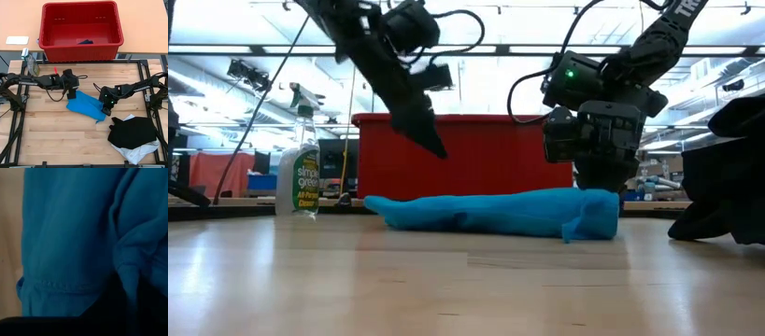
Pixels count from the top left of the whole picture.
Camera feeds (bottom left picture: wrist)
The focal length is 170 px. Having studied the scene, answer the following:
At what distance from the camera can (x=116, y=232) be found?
0.103 m

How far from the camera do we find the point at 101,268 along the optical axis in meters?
0.111

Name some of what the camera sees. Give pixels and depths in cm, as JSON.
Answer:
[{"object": "blue cloth", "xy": [98, 234], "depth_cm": 10.8}]

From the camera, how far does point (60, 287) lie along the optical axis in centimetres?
11.5

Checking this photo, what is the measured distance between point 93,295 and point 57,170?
8.8cm

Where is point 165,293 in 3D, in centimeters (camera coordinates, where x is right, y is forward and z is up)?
(4.5, 9.0, -2.3)

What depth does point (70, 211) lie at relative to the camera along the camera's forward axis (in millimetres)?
108

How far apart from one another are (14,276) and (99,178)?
5.03 inches

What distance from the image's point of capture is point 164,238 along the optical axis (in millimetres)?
93

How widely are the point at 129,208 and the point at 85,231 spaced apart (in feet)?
0.099

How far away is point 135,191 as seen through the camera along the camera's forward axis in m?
0.095

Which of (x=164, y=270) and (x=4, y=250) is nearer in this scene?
(x=164, y=270)

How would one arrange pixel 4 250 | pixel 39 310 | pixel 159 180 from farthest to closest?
pixel 4 250
pixel 39 310
pixel 159 180

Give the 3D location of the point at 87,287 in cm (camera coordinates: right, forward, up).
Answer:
(0.2, 11.2, -2.3)

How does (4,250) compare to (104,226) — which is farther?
(4,250)

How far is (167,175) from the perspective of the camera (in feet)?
0.287

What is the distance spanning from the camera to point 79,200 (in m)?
0.106

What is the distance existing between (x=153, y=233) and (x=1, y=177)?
0.551 ft
